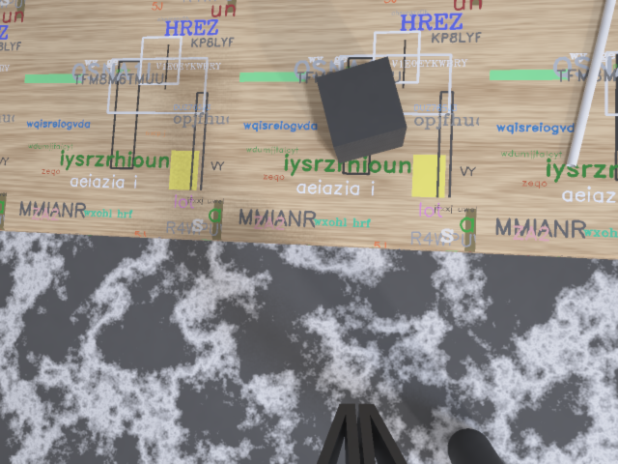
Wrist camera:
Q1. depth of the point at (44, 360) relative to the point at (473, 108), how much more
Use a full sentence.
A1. Measured from the camera, the point at (44, 360) sits behind the point at (473, 108) by 75.1 centimeters.

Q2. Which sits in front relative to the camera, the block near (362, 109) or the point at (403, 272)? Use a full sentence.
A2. Between the block near (362, 109) and the point at (403, 272), the lens is nearest to the block near (362, 109).

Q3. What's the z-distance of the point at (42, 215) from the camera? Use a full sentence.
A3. The point at (42, 215) lies at roughly 41.6 centimeters from the camera.

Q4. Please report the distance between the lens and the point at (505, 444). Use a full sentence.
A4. Seen from the camera, the point at (505, 444) lies at a depth of 95.7 centimeters.

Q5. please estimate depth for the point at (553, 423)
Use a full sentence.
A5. The distance from the camera to the point at (553, 423) is 94.7 centimeters.

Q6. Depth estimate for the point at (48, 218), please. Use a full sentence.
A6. Relative to the camera, the point at (48, 218) sits at a depth of 41.4 centimeters.

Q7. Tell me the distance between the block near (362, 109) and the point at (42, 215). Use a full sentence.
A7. The block near (362, 109) and the point at (42, 215) are 30.1 centimeters apart.

